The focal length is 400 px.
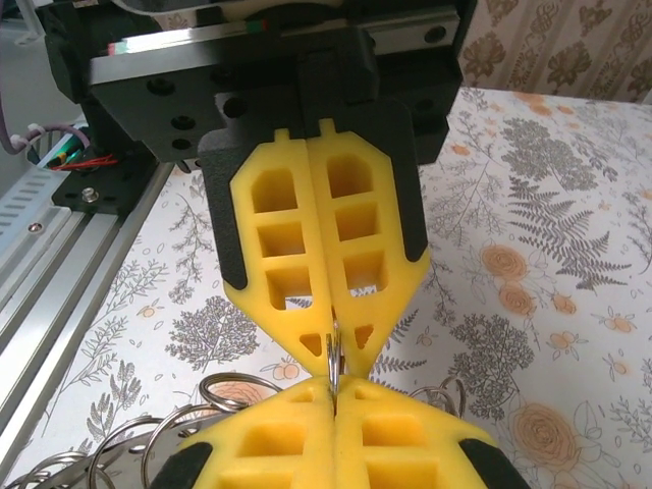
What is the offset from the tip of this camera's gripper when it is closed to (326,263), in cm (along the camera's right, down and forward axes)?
(-0.2, -3.1, 0.5)

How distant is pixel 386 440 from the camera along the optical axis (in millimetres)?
72

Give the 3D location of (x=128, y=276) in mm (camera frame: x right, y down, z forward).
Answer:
(-157, 25, 310)

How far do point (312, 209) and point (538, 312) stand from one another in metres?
0.283

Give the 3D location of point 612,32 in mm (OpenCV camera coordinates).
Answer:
(441, -329, 611)

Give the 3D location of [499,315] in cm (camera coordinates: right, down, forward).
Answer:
(13.3, 5.6, 30.9)

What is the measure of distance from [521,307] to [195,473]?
0.313m

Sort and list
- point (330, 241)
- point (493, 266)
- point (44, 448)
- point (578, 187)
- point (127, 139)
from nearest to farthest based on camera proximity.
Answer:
point (330, 241) → point (44, 448) → point (493, 266) → point (127, 139) → point (578, 187)

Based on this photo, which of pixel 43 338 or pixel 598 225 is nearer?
pixel 43 338

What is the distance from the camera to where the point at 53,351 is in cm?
26.4

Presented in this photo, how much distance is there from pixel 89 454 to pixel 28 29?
635mm

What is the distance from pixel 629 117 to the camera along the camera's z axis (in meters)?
0.565

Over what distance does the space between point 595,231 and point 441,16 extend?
0.365 meters

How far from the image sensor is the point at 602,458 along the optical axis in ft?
0.790

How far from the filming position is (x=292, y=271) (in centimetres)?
9.9

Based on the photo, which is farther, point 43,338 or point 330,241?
point 43,338

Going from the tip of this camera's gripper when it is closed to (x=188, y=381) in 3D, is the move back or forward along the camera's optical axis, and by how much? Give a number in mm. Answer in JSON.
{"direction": "forward", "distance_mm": 163}

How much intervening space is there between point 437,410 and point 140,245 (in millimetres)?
318

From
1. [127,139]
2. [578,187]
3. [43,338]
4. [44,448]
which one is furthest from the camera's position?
[578,187]

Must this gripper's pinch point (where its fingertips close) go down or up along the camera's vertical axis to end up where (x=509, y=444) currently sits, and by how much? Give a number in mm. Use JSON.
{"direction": "down", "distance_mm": 88}

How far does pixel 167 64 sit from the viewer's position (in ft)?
0.323

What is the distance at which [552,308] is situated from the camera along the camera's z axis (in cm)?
31.8

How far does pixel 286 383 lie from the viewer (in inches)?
10.23

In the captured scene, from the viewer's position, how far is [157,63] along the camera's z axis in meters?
0.099

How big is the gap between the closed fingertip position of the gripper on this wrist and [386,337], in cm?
1.9

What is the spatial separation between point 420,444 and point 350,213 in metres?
0.054

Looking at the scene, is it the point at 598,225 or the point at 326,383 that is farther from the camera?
the point at 598,225
